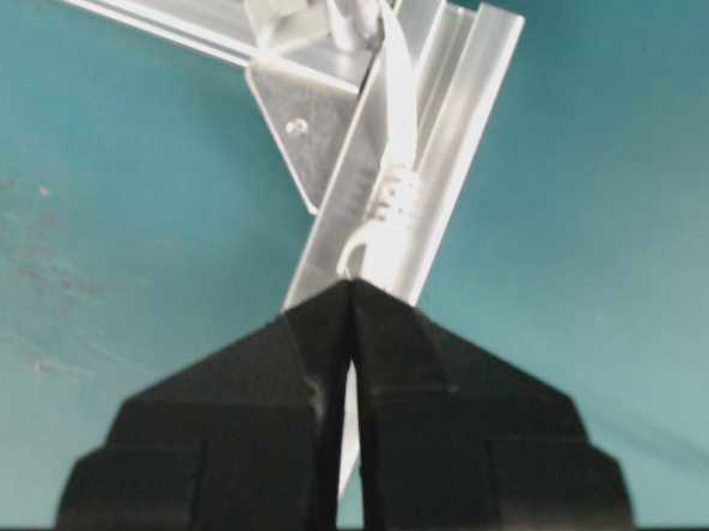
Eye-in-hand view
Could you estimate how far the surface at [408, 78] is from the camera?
around 178 millimeters

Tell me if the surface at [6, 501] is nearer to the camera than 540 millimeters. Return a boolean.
true

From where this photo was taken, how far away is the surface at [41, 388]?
around 223 millimeters

